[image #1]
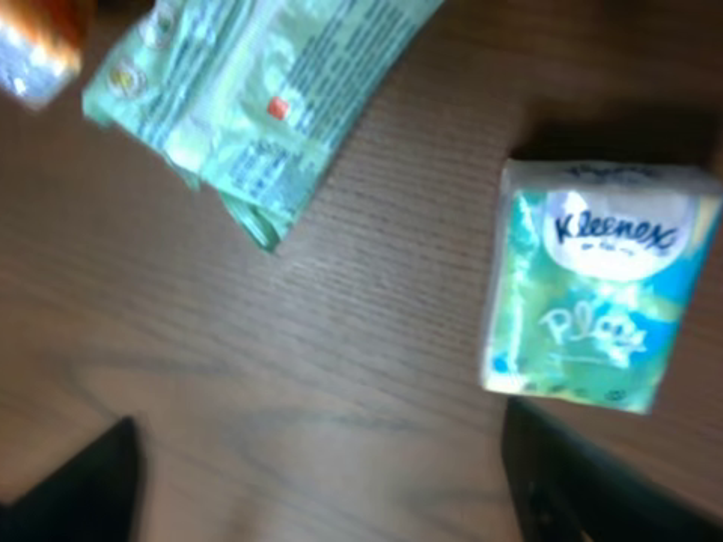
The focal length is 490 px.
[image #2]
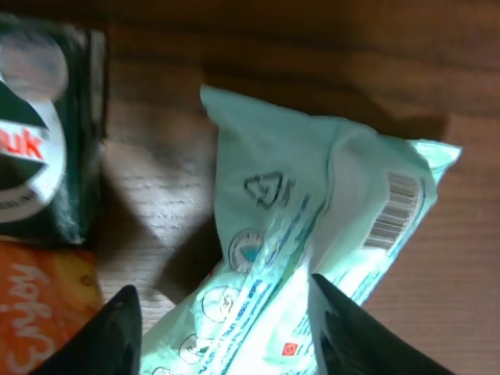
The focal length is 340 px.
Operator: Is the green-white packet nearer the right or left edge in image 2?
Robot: right
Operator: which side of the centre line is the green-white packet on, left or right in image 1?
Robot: left
